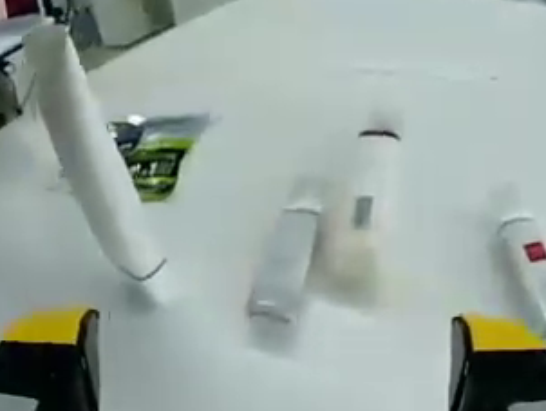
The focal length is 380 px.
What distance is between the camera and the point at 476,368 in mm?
76

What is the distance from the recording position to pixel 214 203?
12.84 inches

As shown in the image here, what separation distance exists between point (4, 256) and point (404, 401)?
34.9 cm

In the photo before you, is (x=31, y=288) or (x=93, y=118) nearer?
(x=93, y=118)

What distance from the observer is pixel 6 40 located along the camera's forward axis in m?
0.55

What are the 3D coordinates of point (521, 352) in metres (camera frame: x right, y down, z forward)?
(0.062, 0.040, 0.077)

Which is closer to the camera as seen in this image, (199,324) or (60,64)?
(60,64)

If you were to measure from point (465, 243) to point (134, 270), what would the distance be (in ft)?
0.74

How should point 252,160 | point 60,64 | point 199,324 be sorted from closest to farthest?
point 60,64 < point 199,324 < point 252,160

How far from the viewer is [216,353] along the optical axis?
8.66 inches

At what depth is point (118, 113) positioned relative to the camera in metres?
0.50

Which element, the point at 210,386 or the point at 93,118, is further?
the point at 210,386

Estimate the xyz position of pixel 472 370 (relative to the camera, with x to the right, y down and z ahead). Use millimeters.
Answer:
(46, 41, 75)

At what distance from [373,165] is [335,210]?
0.05m

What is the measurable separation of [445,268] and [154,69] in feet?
1.90

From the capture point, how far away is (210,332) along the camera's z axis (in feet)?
0.76

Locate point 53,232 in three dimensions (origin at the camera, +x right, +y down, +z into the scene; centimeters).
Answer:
(-20.7, 3.3, 32.1)

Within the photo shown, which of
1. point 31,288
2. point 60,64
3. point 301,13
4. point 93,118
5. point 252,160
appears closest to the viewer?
point 60,64

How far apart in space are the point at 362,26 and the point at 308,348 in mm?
630

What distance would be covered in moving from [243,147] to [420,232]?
20.0cm

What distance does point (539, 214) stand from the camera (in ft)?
0.83

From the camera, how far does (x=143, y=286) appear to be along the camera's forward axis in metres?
0.26

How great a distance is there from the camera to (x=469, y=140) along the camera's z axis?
0.34 metres
